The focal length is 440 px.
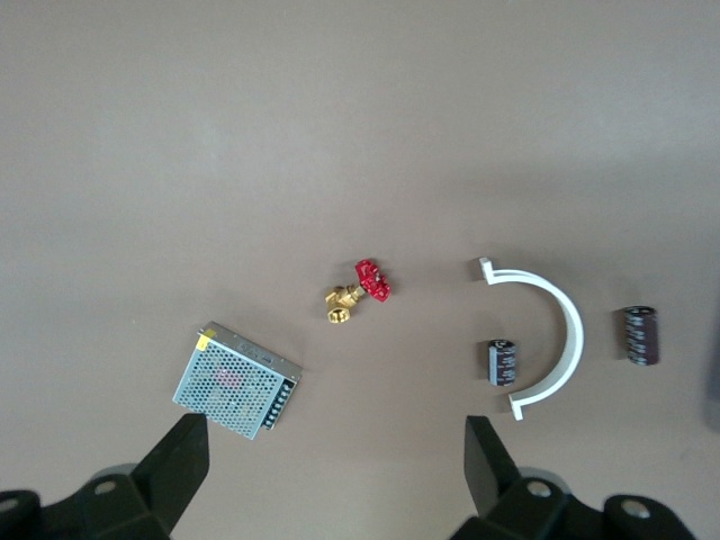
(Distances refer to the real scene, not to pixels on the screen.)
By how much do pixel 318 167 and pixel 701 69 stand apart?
0.41 metres

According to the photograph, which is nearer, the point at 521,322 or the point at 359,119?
the point at 359,119

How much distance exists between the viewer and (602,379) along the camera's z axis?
1.719ft

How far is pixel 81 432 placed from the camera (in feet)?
1.92

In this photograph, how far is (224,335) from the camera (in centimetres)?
52.6

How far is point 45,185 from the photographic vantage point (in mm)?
510

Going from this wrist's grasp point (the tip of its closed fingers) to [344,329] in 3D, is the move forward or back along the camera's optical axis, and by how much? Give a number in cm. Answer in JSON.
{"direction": "forward", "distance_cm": 36.5}

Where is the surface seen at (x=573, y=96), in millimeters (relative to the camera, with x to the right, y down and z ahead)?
(220, -187, 453)

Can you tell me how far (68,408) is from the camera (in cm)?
57.9

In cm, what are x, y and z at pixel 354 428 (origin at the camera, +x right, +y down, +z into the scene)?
(-1.1, 19.7, 56.0)

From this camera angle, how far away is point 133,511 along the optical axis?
0.09 m

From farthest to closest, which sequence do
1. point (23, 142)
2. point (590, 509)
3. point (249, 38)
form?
point (23, 142), point (249, 38), point (590, 509)

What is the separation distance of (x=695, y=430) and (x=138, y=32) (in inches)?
31.28

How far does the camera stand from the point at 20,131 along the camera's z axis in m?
0.50

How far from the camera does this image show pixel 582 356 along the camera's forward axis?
51.9 cm

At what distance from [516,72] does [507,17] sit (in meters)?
0.05

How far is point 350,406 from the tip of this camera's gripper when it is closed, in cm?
40.3

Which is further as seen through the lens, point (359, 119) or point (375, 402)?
point (375, 402)

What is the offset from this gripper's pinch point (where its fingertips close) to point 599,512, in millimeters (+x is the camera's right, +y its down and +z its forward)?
(67, -5, -60)

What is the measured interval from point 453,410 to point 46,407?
540mm

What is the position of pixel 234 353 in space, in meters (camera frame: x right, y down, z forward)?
(-0.152, 0.093, 0.512)

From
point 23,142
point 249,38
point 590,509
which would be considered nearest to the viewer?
point 590,509

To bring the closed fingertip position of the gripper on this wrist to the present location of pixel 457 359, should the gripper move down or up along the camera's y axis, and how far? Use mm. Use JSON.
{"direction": "down", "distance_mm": 41}

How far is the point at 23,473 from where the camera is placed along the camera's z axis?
60.8 centimetres

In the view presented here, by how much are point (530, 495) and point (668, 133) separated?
1.625 ft

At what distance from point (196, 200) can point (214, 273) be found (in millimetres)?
88
